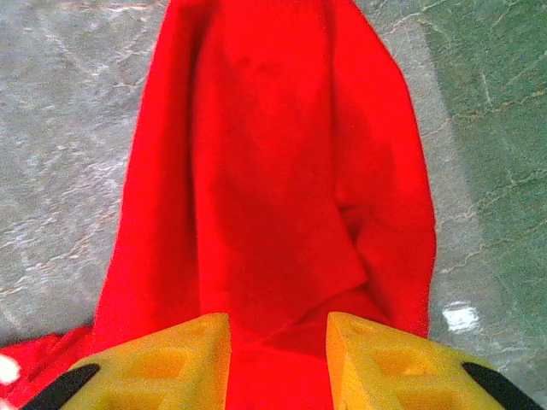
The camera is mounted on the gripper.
The depth of the spot at (253, 367) is 13 centimeters.
The depth of the spot at (513, 366) is 13 centimeters.
The depth of the spot at (248, 74) is 12 centimeters.
The depth of the spot at (491, 252) is 12 centimeters.
The depth of the spot at (61, 131) is 14 centimeters.
The depth of the spot at (299, 26) is 11 centimeters.
The camera is separated from the spot at (102, 179) by 14 centimeters.
The distance of the spot at (299, 26) from the spot at (513, 366) is about 15 centimeters.
